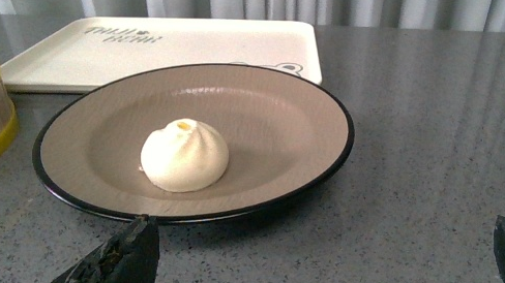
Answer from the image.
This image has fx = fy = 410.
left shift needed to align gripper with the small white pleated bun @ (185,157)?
Yep.
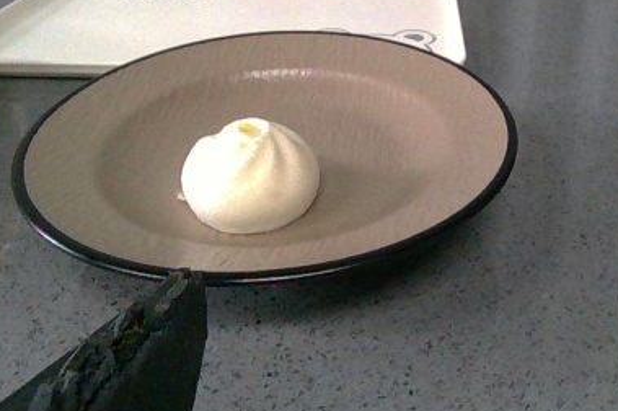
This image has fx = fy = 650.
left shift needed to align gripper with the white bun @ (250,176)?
Yep.
